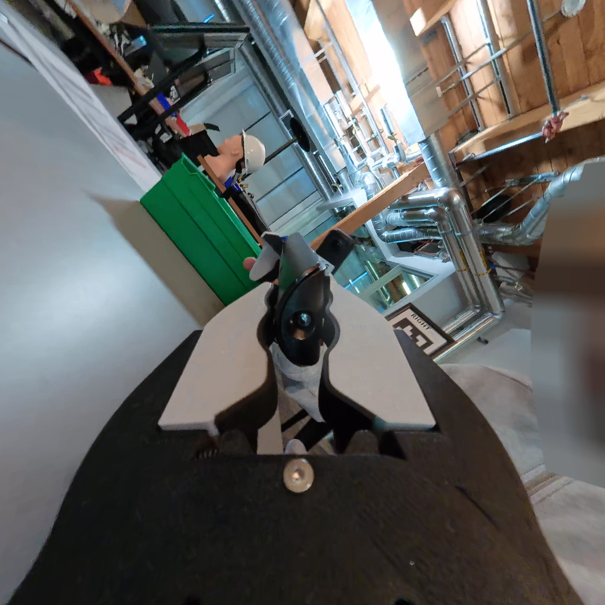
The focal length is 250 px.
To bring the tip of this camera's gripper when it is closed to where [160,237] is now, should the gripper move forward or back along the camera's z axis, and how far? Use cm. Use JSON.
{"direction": "forward", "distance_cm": 24.6}

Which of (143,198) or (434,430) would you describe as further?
(143,198)

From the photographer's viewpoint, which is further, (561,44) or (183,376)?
(561,44)

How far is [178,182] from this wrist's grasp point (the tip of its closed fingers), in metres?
0.365

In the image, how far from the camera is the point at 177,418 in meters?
0.064

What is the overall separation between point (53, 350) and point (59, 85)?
53.9 cm

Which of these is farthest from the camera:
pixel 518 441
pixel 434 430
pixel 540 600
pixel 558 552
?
pixel 518 441

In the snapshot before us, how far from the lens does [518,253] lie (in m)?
2.764

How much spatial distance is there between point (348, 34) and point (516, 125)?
2.868m

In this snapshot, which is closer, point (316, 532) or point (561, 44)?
point (316, 532)

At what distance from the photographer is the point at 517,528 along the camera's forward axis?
0.046m

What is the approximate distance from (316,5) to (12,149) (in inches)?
194.65

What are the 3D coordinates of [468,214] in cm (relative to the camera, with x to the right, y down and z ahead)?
(162.3, -85.8, 248.3)

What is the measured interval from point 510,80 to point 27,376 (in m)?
3.633

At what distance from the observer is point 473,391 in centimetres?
40.6

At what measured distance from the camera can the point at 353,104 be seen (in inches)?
156.24

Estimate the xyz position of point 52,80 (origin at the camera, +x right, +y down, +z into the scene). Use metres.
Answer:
(-0.395, -0.351, 0.401)

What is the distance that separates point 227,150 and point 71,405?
6.241 ft

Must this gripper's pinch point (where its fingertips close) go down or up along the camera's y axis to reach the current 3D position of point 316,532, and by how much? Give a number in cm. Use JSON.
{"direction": "down", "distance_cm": 4.8}

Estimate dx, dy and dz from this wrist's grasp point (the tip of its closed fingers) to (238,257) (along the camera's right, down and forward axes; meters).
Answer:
(-0.108, -0.067, 0.286)

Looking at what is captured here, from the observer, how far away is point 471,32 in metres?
2.328

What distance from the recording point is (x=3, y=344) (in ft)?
0.406

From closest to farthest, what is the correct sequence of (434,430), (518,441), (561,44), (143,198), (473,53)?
(434,430)
(518,441)
(143,198)
(561,44)
(473,53)

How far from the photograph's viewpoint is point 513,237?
235.5cm

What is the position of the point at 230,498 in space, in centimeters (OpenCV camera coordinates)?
(-1.3, 3.6, 4.7)

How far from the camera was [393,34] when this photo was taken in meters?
2.114

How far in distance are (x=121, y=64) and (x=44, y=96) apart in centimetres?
261.1
